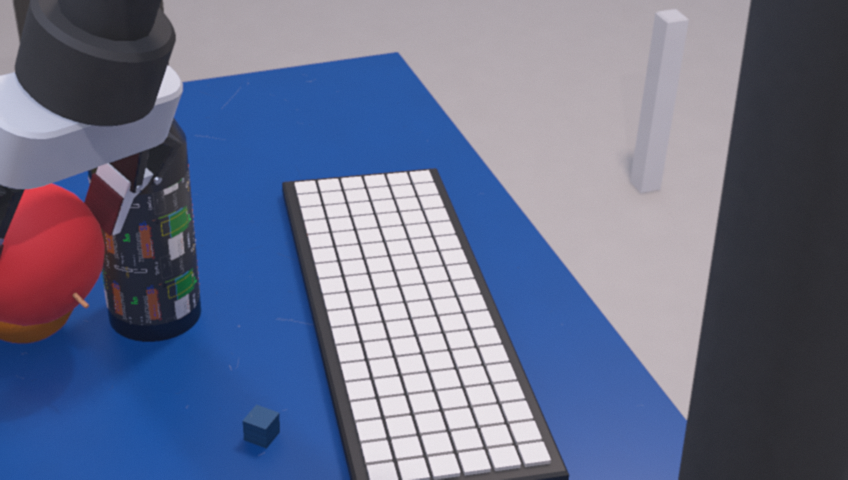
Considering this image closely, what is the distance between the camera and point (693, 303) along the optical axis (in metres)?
2.263

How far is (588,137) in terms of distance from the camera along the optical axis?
2739 millimetres

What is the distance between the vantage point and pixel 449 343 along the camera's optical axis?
85.5cm

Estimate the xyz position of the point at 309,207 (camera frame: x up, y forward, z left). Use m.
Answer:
(0.026, 0.986, 0.090)

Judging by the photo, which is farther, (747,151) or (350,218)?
(350,218)

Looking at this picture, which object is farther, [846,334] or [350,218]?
[350,218]

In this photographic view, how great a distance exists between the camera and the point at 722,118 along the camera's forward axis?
2.828m

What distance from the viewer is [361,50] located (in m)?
3.048

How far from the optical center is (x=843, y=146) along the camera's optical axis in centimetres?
26.7

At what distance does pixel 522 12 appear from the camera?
325.7cm

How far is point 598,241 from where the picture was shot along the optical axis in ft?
7.919

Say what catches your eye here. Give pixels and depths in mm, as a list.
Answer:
- cube (261, 426): 783 mm

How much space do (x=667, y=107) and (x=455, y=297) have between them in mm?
1643

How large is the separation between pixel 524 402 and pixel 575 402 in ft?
0.148

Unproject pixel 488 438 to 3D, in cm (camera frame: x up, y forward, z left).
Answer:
(-12.3, 78.0, -4.0)

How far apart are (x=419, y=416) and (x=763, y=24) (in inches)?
21.82

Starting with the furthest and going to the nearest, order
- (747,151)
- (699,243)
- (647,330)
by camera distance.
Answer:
1. (699,243)
2. (647,330)
3. (747,151)

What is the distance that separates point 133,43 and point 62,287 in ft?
0.496
